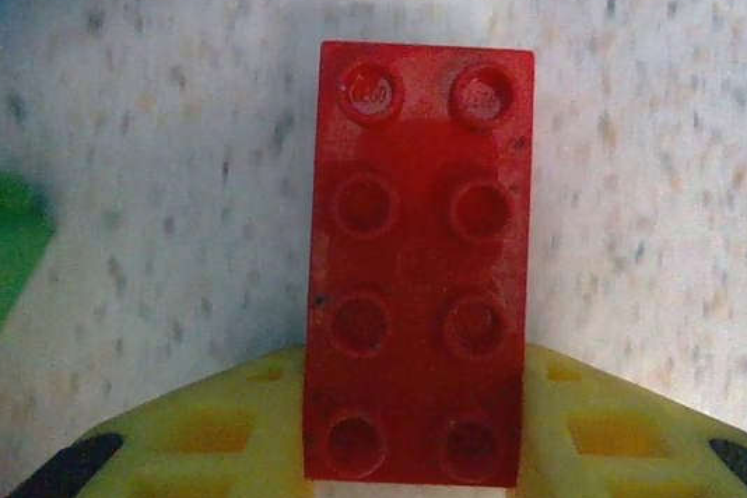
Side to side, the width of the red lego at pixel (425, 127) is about 3 cm.
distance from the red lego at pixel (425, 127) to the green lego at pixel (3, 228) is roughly 7 cm
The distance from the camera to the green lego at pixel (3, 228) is 8 cm.
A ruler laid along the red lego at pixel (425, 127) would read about 6 cm.
